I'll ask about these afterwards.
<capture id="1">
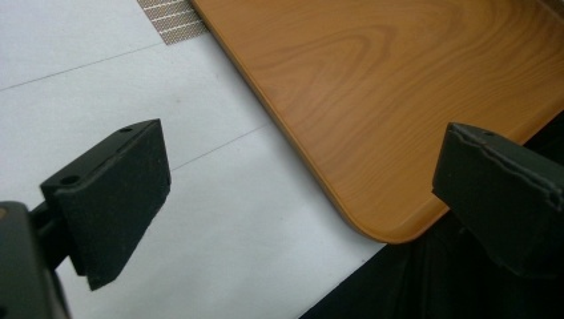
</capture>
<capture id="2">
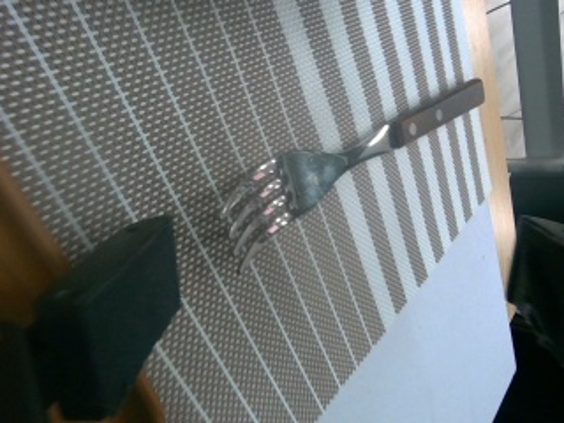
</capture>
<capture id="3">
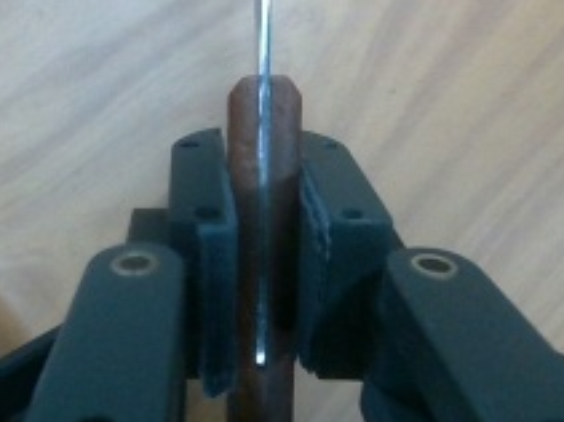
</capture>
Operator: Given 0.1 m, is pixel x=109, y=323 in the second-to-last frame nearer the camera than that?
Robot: yes
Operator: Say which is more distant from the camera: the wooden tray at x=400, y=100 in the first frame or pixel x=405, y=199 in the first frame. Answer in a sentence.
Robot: Between the wooden tray at x=400, y=100 in the first frame and pixel x=405, y=199 in the first frame, the one lying at greater depth is the wooden tray at x=400, y=100 in the first frame.
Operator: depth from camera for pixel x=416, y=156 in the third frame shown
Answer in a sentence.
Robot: Measured from the camera, pixel x=416, y=156 in the third frame shown is 0.123 m away.
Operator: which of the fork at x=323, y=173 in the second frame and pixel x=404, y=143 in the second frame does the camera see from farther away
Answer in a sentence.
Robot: Comparing pixel x=404, y=143 in the second frame and the fork at x=323, y=173 in the second frame, the more distant object is pixel x=404, y=143 in the second frame.
